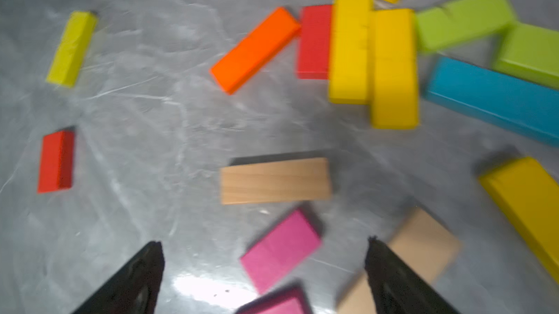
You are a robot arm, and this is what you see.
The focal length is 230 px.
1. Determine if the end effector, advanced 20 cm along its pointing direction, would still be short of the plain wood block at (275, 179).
No.
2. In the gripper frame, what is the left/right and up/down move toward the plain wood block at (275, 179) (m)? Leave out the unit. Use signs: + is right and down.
(0.016, 0.036)
